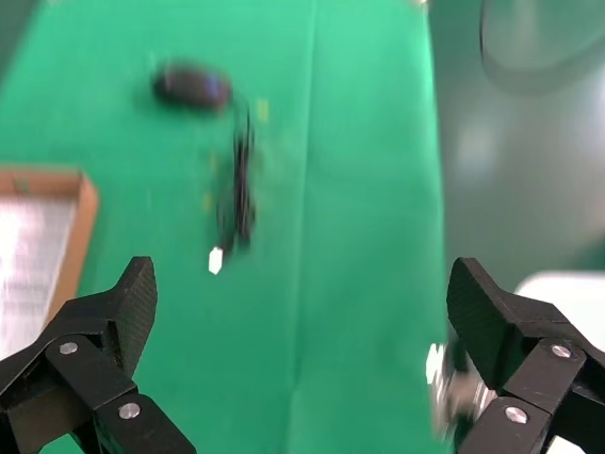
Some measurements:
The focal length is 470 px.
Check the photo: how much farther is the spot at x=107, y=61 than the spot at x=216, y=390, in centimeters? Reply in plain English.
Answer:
Looks like 13.8 centimeters.
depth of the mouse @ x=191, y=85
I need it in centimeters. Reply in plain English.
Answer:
Its depth is about 51.3 centimeters.
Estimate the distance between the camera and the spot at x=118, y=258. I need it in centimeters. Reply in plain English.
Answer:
About 45.3 centimeters.
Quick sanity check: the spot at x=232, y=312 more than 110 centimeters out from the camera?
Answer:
No
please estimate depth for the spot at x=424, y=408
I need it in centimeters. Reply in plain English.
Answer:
Around 40.7 centimeters.
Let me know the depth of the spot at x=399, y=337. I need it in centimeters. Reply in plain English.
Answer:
Close to 43.0 centimeters.
